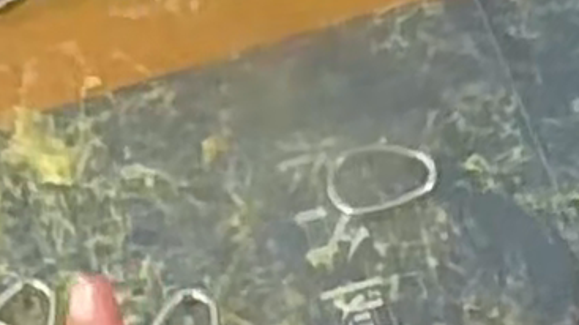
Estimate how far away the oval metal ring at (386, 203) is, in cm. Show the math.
Edge pixels: (326, 191), (436, 163)
True size ≈ 3.0 cm
Size in the image = √((436 − 326)² + (191 − 163)²) = 114 px
Focal length ≈ 1140 px
Distance = focal length × true size / size in the image = 1140 × 3.0 / 114 = 30.0 cm
